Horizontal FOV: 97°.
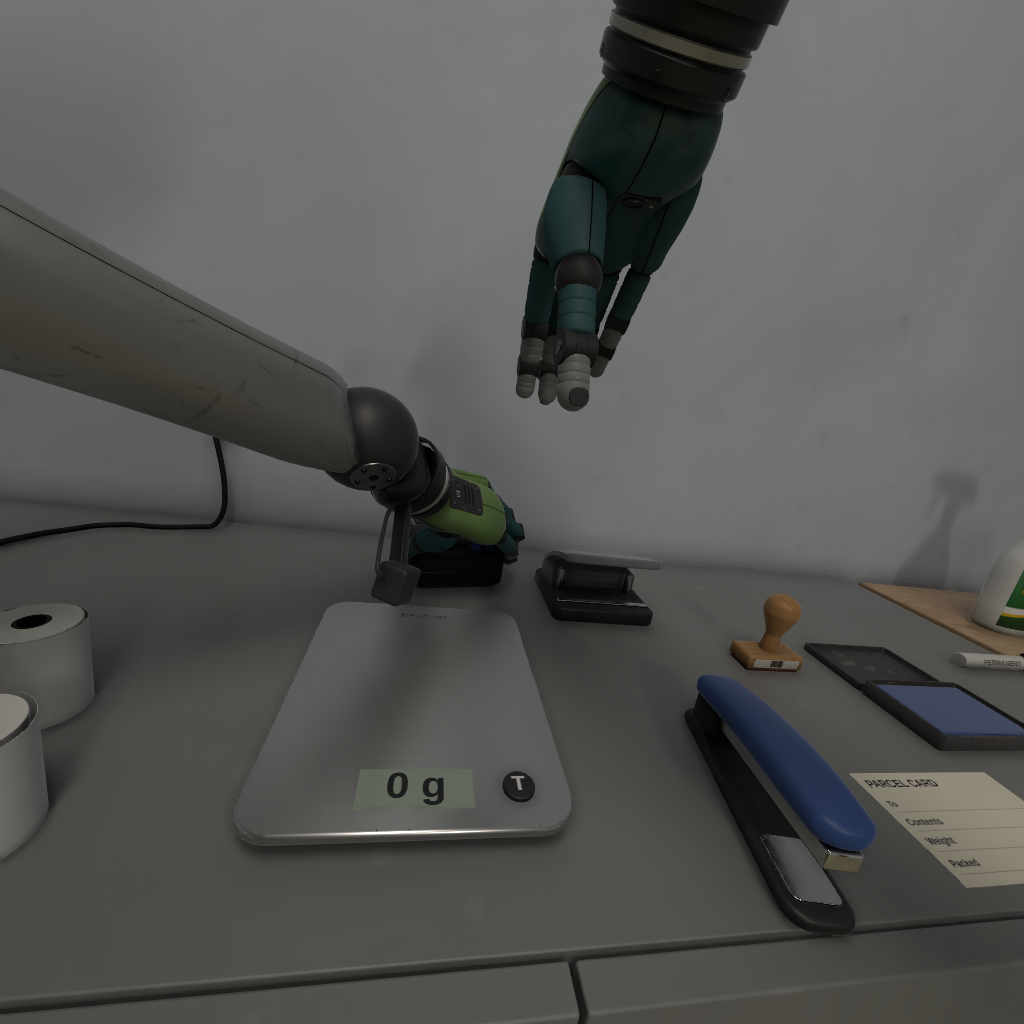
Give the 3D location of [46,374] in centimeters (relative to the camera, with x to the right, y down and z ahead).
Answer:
(-19.5, -5.8, 18.8)

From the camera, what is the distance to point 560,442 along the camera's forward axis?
623mm

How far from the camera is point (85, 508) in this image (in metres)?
0.552

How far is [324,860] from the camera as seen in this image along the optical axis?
0.211 metres

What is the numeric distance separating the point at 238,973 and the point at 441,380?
530mm

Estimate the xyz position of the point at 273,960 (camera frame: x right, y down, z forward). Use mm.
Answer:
(-92, 174, 174)

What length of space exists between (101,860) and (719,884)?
0.955 feet

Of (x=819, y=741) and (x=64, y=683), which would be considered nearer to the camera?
(x=64, y=683)

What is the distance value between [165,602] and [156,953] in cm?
28.8

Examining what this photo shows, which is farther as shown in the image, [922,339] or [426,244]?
[922,339]

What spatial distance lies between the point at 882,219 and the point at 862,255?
1.88 inches

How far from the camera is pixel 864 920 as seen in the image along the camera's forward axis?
0.225 m

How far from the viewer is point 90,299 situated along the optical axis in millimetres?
180

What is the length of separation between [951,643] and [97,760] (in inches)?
34.00

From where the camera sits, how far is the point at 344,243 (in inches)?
20.22

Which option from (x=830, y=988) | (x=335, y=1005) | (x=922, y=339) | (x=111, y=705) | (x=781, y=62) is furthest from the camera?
(x=922, y=339)

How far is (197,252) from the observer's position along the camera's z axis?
0.494 metres

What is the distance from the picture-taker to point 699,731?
328 millimetres

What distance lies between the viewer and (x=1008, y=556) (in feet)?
2.080

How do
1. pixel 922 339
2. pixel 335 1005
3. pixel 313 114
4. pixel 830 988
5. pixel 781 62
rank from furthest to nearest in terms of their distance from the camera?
pixel 922 339, pixel 781 62, pixel 313 114, pixel 830 988, pixel 335 1005

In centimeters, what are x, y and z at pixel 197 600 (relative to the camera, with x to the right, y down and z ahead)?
(-28.0, 7.9, 39.9)

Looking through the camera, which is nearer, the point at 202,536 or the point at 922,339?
the point at 202,536

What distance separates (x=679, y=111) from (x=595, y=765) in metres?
0.345
